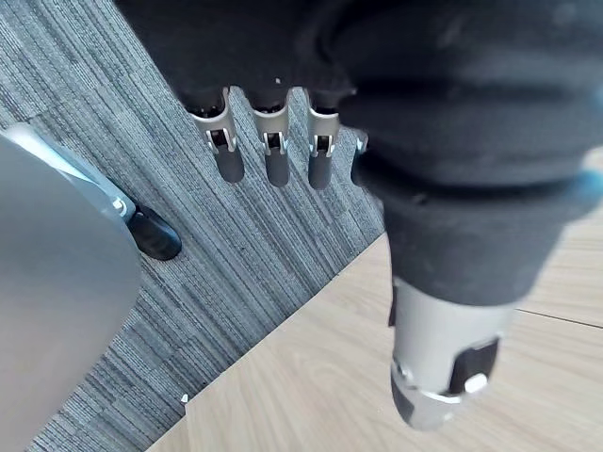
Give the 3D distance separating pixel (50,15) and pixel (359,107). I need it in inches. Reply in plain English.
The direct distance between pixel (50,15) and pixel (359,107) works out to 28.0 inches.
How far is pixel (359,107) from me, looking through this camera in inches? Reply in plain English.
Measured from the camera, pixel (359,107) is 1.8 inches away.
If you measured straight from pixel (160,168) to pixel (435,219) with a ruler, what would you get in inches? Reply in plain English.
As the crow flies, pixel (160,168) to pixel (435,219) is 24.2 inches.
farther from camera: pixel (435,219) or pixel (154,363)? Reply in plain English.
Of pixel (435,219) and pixel (154,363), the more remote from the camera is pixel (154,363).
